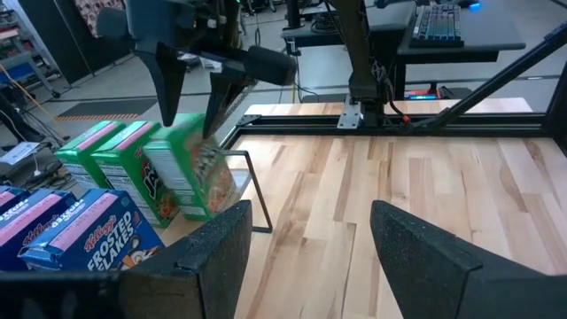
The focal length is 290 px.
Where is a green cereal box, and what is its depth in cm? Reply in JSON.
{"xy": [119, 156], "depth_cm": 30.4}
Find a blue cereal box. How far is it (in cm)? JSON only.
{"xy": [101, 237], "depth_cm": 22.5}
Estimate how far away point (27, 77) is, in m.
4.113
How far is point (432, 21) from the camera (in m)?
1.044
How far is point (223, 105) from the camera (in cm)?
28.8
